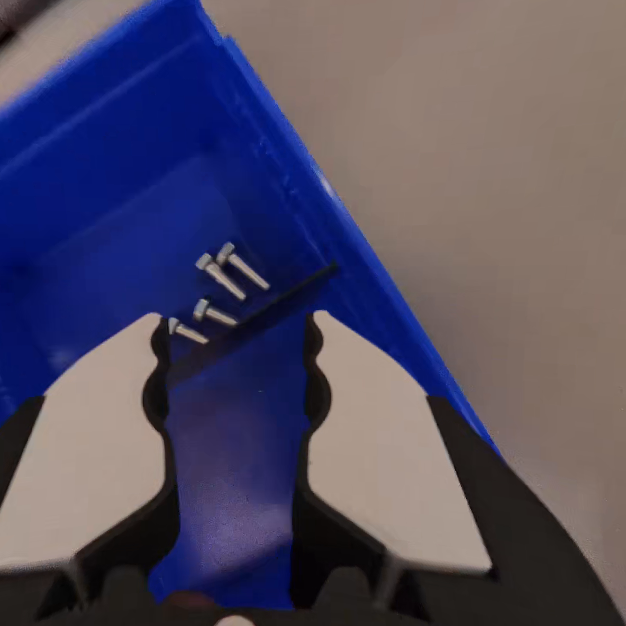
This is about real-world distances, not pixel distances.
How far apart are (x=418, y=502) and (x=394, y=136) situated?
0.26 meters

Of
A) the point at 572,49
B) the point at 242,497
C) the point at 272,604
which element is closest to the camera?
the point at 272,604

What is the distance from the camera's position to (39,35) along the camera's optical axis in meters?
0.30

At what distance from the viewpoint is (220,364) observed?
0.882 feet

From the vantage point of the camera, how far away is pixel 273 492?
261mm

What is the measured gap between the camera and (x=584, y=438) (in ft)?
0.88

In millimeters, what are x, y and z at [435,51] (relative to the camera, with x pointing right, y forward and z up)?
(71, 298, 160)

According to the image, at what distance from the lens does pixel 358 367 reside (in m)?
0.10

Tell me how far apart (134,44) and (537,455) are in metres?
0.31

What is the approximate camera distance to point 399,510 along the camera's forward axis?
69mm

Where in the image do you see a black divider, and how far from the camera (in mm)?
[283,299], 202 mm

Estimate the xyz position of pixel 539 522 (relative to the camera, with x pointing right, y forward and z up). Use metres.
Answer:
(0.034, 0.071, -0.033)

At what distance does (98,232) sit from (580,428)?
324mm

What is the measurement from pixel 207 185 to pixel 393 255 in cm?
13.0

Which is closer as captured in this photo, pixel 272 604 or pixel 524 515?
pixel 524 515

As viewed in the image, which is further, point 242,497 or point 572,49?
point 572,49

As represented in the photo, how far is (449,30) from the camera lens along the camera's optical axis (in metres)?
0.30

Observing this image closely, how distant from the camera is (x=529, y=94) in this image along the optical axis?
29.3 centimetres
